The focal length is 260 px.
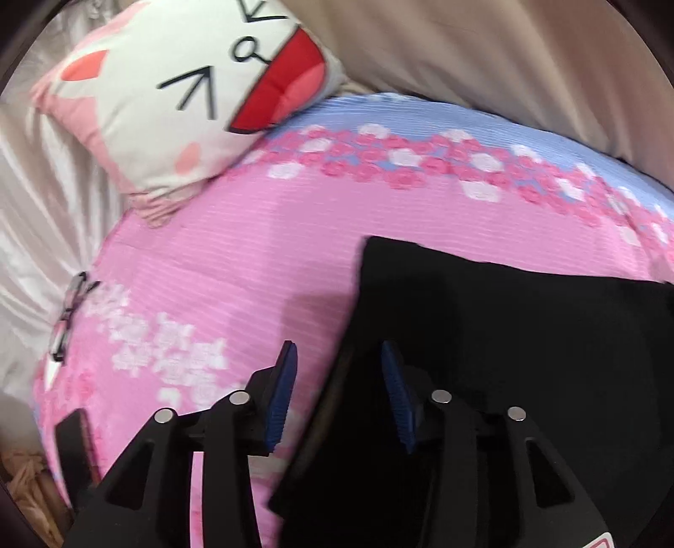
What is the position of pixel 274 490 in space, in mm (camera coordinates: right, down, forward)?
(-33, 107, 101)

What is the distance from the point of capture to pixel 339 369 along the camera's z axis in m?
0.134

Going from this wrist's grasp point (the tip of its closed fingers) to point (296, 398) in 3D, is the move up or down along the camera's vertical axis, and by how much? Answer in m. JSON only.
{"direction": "down", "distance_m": 0.027}

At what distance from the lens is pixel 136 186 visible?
0.723 ft

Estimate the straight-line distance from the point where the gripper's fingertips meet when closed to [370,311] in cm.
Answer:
3.2

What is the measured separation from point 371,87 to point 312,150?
0.189 metres

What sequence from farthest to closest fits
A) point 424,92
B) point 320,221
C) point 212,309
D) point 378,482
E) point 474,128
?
1. point 424,92
2. point 474,128
3. point 320,221
4. point 212,309
5. point 378,482

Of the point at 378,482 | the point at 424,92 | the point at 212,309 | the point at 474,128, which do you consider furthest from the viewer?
the point at 424,92

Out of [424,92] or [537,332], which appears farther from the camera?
[424,92]

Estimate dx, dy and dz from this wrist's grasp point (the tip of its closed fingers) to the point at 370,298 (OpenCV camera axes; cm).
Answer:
(1.9, -2.6, 2.3)

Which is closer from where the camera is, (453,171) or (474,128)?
(453,171)

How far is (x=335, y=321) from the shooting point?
0.500 feet

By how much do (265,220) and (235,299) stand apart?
3.08 inches

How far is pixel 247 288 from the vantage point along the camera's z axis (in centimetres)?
17.6

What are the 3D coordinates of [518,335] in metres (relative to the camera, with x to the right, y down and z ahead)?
(0.100, 0.029, 0.117)

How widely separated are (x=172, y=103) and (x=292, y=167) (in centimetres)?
15.8

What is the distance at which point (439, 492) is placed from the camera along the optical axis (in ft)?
0.137

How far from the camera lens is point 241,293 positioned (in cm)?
17.5

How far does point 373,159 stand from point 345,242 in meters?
0.115

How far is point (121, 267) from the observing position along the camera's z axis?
23.2 centimetres

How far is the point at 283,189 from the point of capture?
0.775 feet

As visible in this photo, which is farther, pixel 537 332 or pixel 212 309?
pixel 212 309

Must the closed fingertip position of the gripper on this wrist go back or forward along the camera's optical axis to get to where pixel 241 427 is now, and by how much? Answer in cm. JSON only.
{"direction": "back", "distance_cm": 6.2}

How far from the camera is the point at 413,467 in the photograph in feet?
0.317

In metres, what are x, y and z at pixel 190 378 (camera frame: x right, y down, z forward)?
(-0.098, 0.063, 0.145)

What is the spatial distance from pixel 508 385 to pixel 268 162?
306mm

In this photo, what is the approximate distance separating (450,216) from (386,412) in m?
0.149
